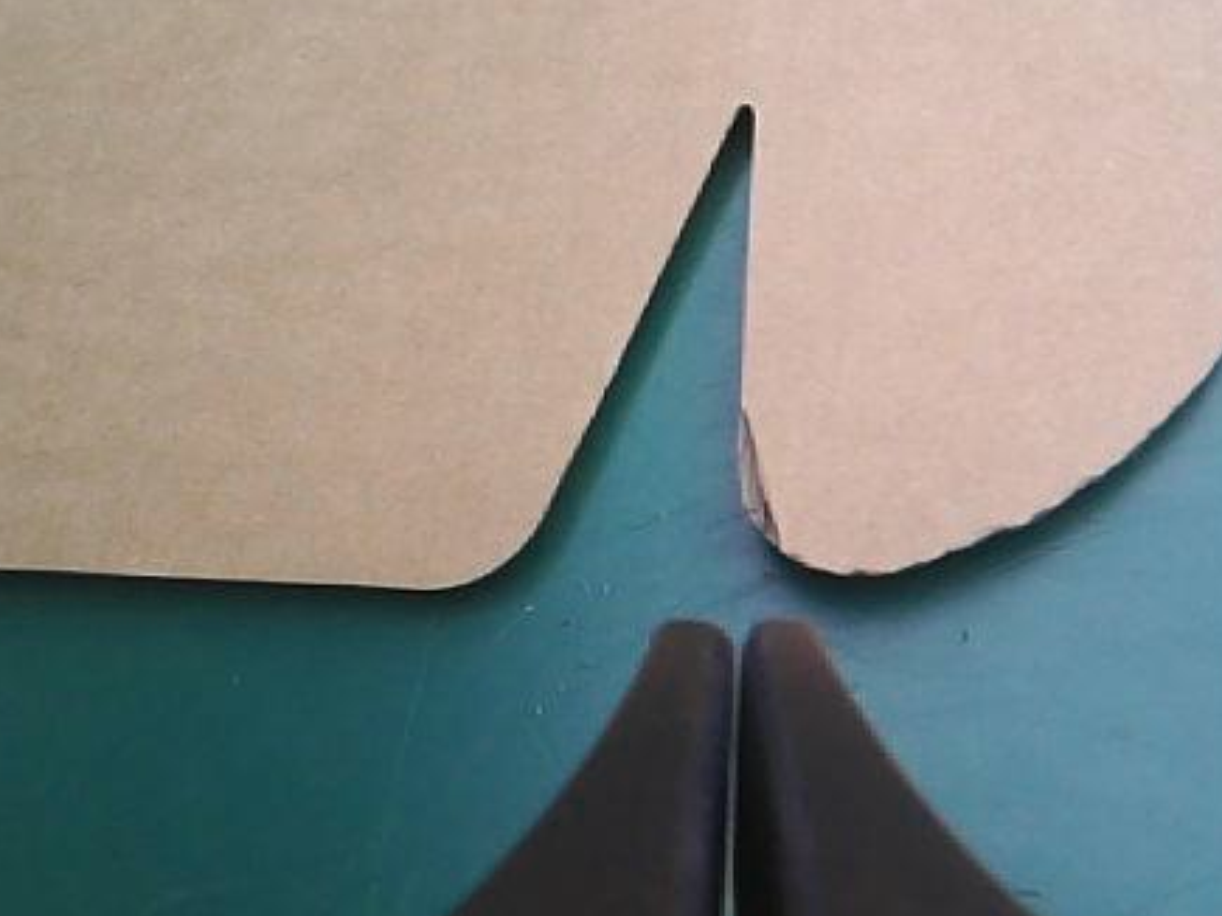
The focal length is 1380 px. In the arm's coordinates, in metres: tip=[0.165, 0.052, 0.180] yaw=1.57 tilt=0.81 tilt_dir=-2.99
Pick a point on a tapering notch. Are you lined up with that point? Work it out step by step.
Tapering notch: pixel (714, 338)
Spot straight below the gripper: (820, 842)
Error right in the image ≈ -0.017 m
Error up in the image ≈ 0.084 m
Image right, in the arm's axes = (cos(yaw), sin(yaw)) = (cos(1.57), sin(1.57)) = (0.001, 1.000)
Image up, in the arm's axes = (-sin(yaw), cos(yaw)) = (-1.000, 0.001)
Move = error right · image right + error up · image up = -0.017 · (0.001, 1.000) + 0.084 · (-1.000, 0.001) = (-0.084, -0.017) m
New position = tip + move = (0.165, 0.052) + (-0.084, -0.017) = (0.081, 0.035) m
Length of the move = √((-0.084)² + (-0.017)²) = 0.086 m
Lined up (within 0.02 m)? 0.086 ≥ 0.02, so no
